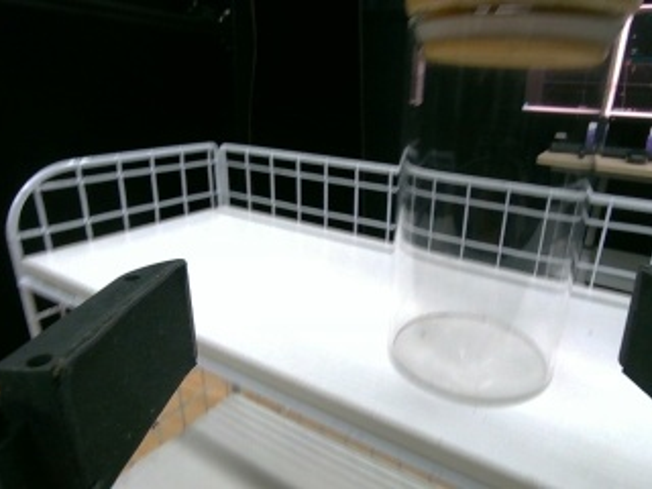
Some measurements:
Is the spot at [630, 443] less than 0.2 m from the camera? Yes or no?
yes
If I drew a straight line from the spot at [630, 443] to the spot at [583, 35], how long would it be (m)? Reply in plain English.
Approximately 0.129 m.
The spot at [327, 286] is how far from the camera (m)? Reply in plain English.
Close to 0.248 m.
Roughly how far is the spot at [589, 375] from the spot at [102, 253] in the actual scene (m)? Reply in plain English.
Best guess: 0.266 m.
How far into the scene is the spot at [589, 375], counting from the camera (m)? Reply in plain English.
0.171 m.
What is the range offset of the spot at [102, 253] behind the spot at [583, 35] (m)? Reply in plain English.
by 0.169 m
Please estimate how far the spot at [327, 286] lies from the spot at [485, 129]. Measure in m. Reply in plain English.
0.146 m
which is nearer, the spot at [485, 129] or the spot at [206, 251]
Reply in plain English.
The spot at [485, 129] is in front.
